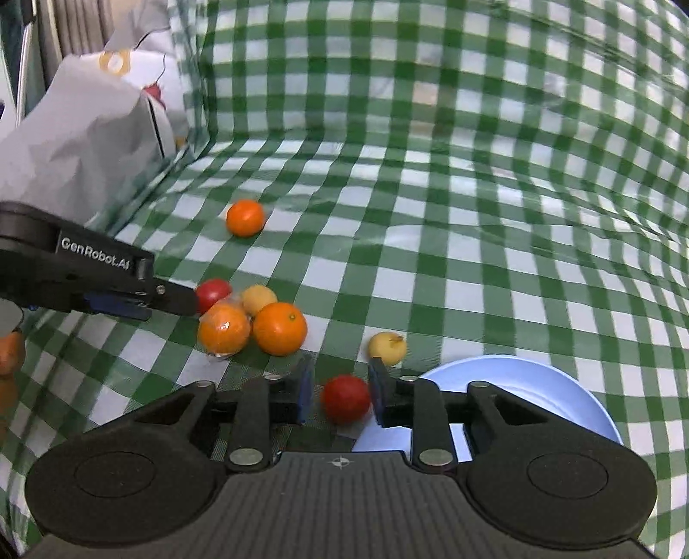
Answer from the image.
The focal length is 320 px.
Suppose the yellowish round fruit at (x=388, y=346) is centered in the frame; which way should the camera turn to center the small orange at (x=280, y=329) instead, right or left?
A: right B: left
B
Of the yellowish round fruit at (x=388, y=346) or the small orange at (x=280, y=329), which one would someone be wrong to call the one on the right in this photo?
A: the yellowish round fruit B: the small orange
B
